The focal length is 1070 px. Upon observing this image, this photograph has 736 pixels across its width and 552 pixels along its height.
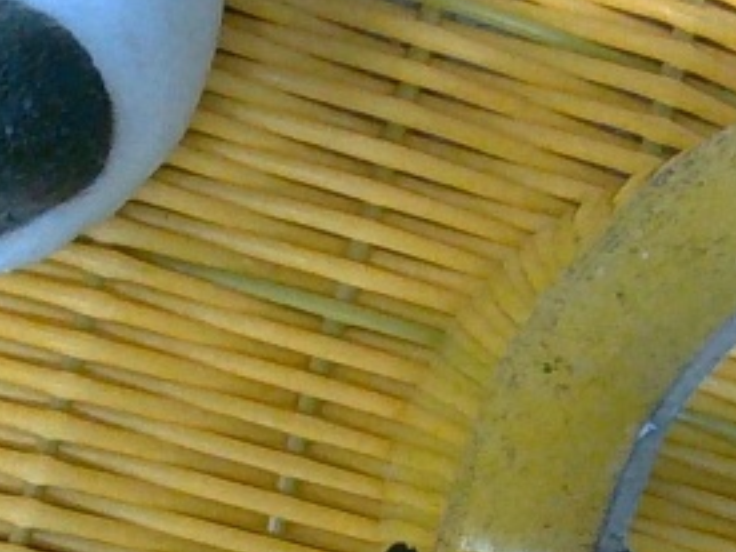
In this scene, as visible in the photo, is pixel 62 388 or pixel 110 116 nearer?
pixel 110 116

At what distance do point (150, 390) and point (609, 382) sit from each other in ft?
0.220

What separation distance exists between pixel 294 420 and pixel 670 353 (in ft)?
0.194

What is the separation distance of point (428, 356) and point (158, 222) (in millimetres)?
39

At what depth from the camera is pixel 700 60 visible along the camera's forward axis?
0.490 ft

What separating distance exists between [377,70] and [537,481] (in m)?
0.070

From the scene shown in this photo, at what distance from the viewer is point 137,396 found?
137 mm

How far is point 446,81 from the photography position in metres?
0.145

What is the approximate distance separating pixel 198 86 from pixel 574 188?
54 millimetres

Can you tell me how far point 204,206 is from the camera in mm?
140

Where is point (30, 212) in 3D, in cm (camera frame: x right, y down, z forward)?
(-3.4, -0.6, 11.0)

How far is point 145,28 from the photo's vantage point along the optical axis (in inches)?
4.37

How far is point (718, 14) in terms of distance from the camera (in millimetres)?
151

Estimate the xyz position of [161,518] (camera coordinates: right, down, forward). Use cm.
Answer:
(-2.7, 3.2, 13.6)

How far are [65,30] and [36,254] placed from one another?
0.081 ft

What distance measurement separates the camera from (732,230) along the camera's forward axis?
0.316 ft

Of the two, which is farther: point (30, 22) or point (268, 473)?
point (268, 473)

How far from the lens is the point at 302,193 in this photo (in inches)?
5.66

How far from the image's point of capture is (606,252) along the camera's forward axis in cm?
9.5

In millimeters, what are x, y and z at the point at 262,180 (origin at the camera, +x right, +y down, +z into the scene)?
(-14, -12, 143)
